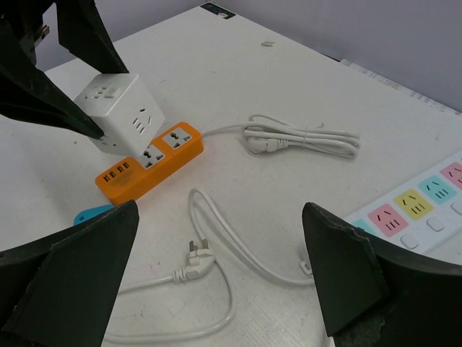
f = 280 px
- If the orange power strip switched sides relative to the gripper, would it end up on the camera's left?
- No.
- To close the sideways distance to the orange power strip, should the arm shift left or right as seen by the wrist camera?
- Left.
